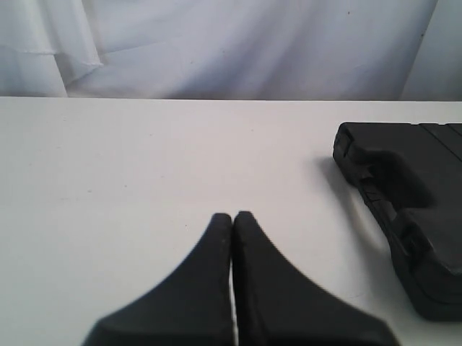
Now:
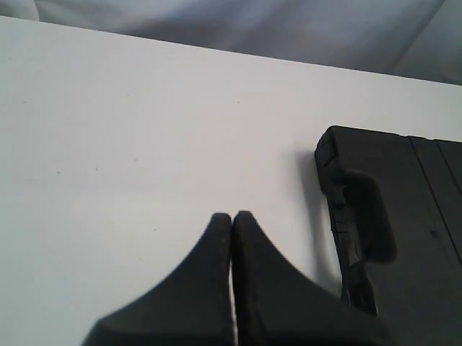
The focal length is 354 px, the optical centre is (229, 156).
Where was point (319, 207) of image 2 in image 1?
[348, 195]
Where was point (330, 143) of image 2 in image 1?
[345, 134]
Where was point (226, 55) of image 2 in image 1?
[236, 103]
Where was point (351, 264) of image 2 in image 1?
[392, 219]
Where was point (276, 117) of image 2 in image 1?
[290, 136]
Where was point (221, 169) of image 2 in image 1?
[245, 176]
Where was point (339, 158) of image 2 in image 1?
[356, 141]
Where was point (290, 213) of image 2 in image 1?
[320, 203]
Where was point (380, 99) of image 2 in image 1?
[386, 116]
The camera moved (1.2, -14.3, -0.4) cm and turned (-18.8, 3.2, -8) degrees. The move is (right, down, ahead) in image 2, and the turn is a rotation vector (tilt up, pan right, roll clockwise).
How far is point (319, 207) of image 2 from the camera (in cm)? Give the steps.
Same point in image 1: (348, 195)
Lens distortion: small
With the camera's turn undone = (348, 195) rotated by (18.8, -3.2, 8) degrees = (329, 93)
Disparity in y = 93 − 207 = -114 px
Pixels from centre = 93 − 156 = -63 px
Depth = (focal length × move down − pixels from centre × move ahead) ÷ disparity = (354 × (-14.3) − (-63) × (-0.4)) ÷ (-114) = (-5062.2 − 25.2) ÷ (-114) = -5087.4 ÷ (-114) = 44.6 cm
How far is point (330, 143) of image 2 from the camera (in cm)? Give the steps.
Same point in image 1: (345, 134)
Lens distortion: small
With the camera's turn undone = (345, 134) rotated by (18.8, -3.2, 8) degrees = (341, 29)
Disparity in y = 29 − 143 = -114 px
Pixels from centre = 29 − 156 = -127 px
Depth = (focal length × move down − pixels from centre × move ahead) ÷ disparity = (354 × (-14.3) − (-127) × (-0.4)) ÷ (-114) = (-5062.2 − 50.8) ÷ (-114) = -5113 ÷ (-114) = 44.9 cm
